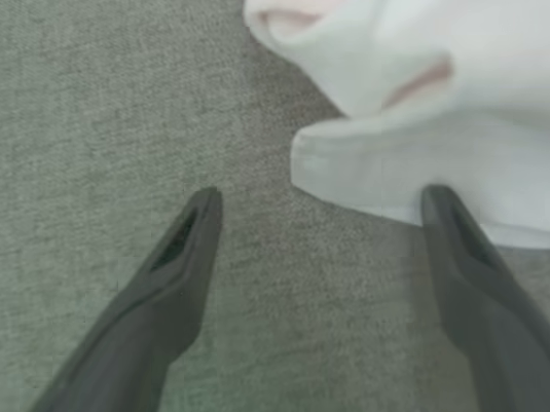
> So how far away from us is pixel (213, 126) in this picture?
11.6 centimetres from the camera.
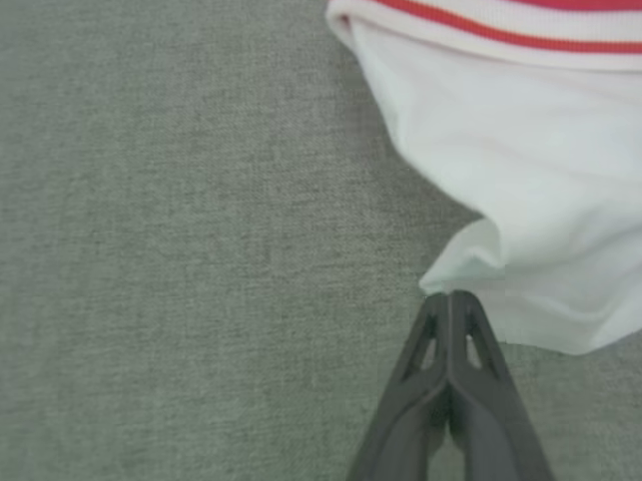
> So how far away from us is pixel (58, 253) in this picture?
14.3 centimetres from the camera.
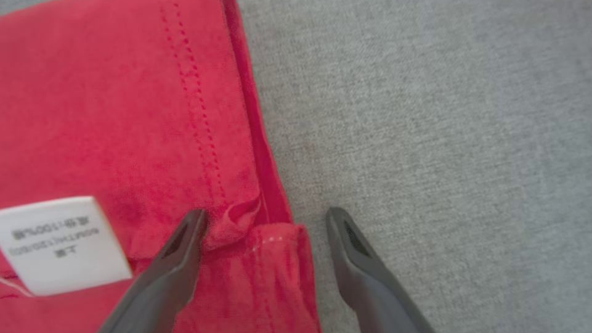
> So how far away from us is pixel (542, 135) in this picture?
10.1 centimetres from the camera.
